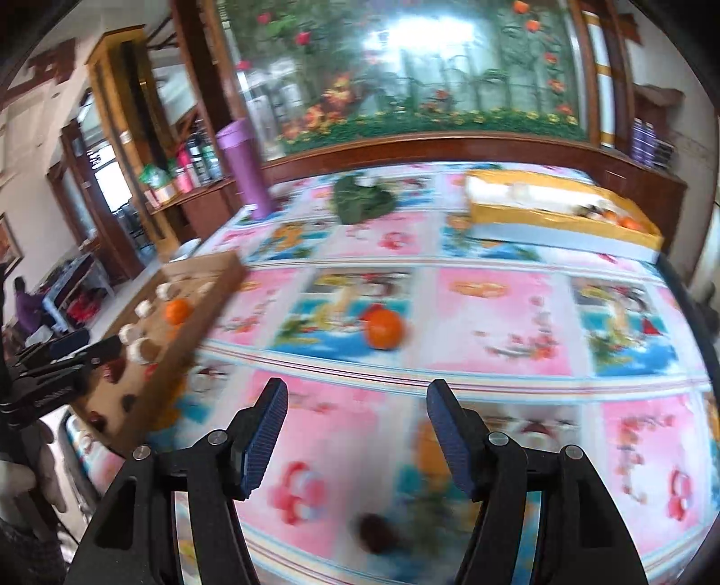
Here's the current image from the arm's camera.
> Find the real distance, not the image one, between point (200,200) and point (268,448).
1.77 metres
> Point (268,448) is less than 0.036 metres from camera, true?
Nope
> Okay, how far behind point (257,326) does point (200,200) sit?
1.13 metres
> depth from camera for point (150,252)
3.35 metres
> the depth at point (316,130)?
1.18 metres
